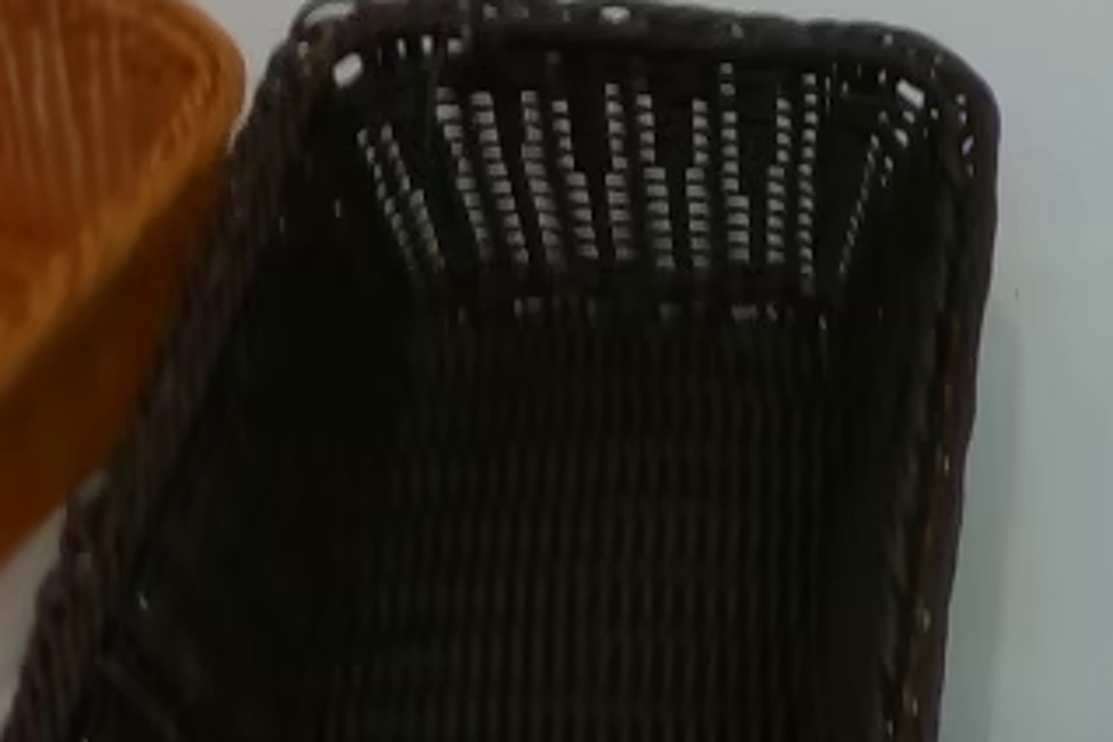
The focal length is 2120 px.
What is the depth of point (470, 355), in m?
0.648
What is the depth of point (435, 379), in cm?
64.3
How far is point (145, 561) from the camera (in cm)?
50.8
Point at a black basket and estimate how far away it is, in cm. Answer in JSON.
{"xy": [477, 705], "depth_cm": 57.4}
